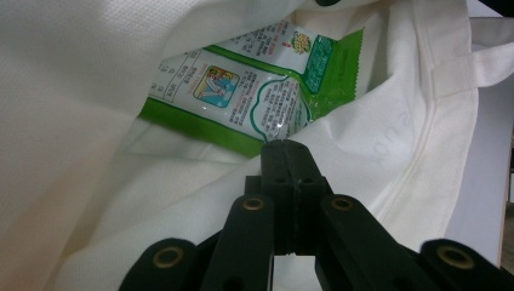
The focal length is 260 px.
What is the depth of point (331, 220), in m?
0.065
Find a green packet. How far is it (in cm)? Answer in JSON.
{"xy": [240, 92], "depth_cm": 15.2}
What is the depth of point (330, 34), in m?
0.206
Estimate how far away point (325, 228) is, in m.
0.068
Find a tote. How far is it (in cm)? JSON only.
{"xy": [411, 127], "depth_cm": 15.3}
